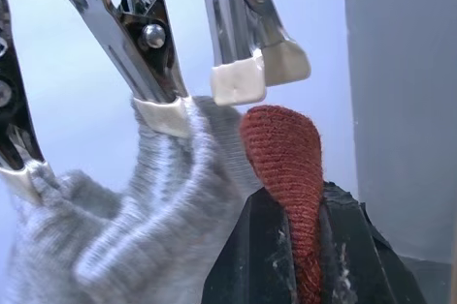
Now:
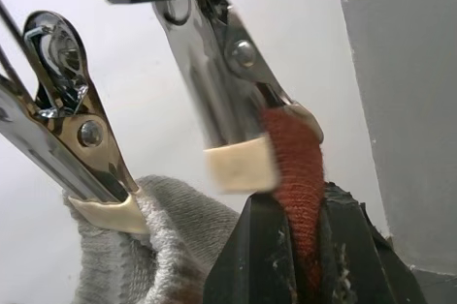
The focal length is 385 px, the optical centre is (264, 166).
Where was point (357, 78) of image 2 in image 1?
[348, 59]
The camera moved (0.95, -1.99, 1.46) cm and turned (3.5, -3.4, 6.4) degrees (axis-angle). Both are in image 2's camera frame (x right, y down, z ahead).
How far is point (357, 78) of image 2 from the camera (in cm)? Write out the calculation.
Same point in image 1: (348, 59)
Lens distortion: small
Without the rotation = (348, 59) rotated by (-3.5, 3.4, -6.4) degrees = (359, 73)
Shift in y = 73 - 78 = -5 px, too small to triangulate
Depth by eye ≈ 94.2 cm
